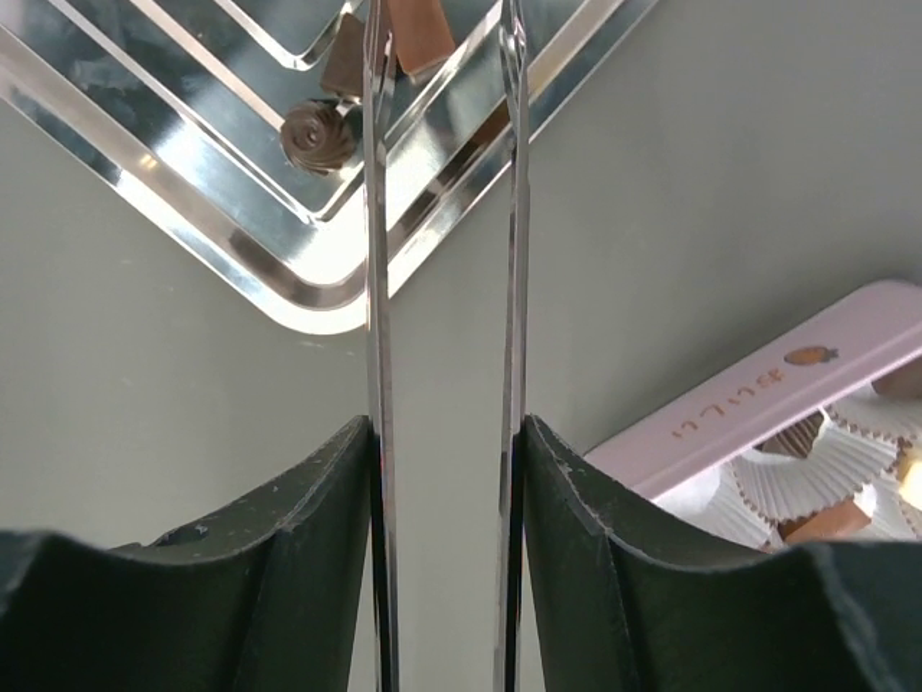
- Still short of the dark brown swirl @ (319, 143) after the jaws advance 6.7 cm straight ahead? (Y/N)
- Y
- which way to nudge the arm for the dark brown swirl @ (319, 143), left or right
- left
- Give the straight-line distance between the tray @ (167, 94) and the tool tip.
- 19.0 cm
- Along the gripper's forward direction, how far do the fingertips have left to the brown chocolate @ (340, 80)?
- 12.8 cm
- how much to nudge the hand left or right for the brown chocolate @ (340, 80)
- left by 4.0 cm
